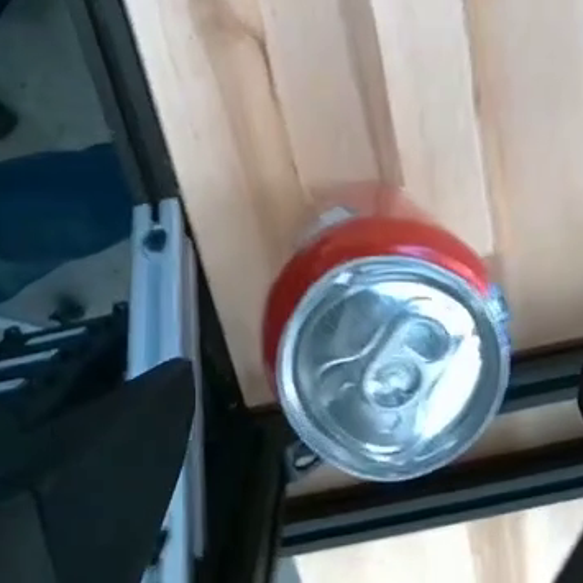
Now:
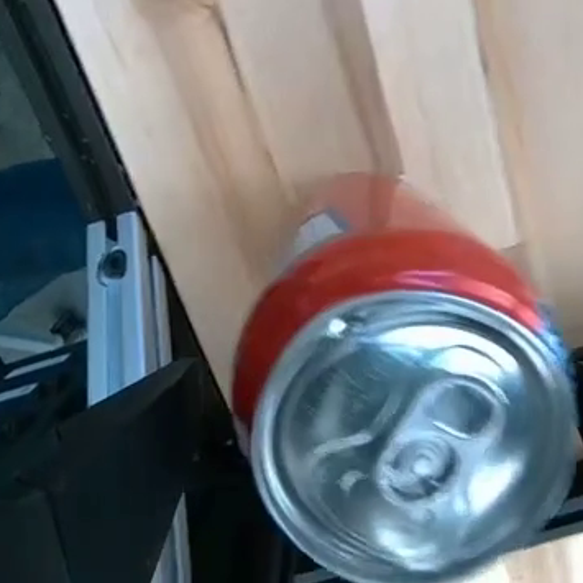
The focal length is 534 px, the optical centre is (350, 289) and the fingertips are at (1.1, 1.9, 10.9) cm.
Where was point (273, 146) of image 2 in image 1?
[297, 155]
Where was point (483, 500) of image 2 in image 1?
[440, 418]
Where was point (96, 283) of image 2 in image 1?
[139, 255]
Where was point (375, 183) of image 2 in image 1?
[380, 188]
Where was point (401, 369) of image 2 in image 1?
[386, 310]
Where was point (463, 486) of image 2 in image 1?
[424, 399]
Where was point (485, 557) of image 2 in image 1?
[439, 462]
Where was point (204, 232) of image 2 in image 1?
[233, 221]
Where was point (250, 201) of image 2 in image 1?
[274, 199]
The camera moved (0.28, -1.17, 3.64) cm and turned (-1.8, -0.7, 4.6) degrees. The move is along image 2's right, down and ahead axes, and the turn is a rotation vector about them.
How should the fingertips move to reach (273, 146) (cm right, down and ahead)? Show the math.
In image 1: (297, 155)
Lens distortion: small
Corrected for the turn = (297, 155) rotated by (1.8, 0.7, -4.6) degrees = (292, 142)
Disparity in x = 292 − 273 = 19 px
Pixels from centre = 292 − 350 = -58 px
Depth = (focal length × move right − pixels from centre × move ahead) / disparity = (534 × 0.28 − (-58) × 3.64) / 19 = (149.52 − (-211.12)) / 19 = 360.64 / 19 = 19.0 cm
Right of the camera = (x − centre x) × depth / focal length = (273 − 350) × 19.0 / 534 = -2.7 cm
Down from the camera = (y − centre y) × depth / focal length = (146 − 289) × 19.0 / 534 = -5.1 cm
Offset = (right, down, depth) − fingertips = (-2.7, -5.1, 19.0) − (1.1, 1.9, 10.9) = (-3.8, -7.0, 8.1) cm
Between the fingers? no
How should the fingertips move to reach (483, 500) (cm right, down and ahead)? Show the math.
In image 1: (440, 418)
Lens distortion: small
Corrected for the turn = (440, 418) rotated by (1.8, 0.7, -4.6) degrees = (455, 393)
Disparity in y = 393 − 500 = -107 px
Pixels from centre = 393 − 289 = 104 px
Depth = (focal length × move down − pixels from centre × move ahead) / disparity = (534 × (-1.17) − 104 × 3.64) / (-107) = (-624.78 − 378.56) / (-107) = -1003.34 / (-107) = 9.4 cm
Right of the camera = (x − centre x) × depth / focal length = (483 − 350) × 9.4 / 534 = 2.3 cm
Down from the camera = (y − centre y) × depth / focal length = (500 − 289) × 9.4 / 534 = 3.7 cm
Offset = (right, down, depth) − fingertips = (2.3, 3.7, 9.4) − (1.1, 1.9, 10.9) = (1.2, 1.8, -1.5) cm
Between the fingers? maybe
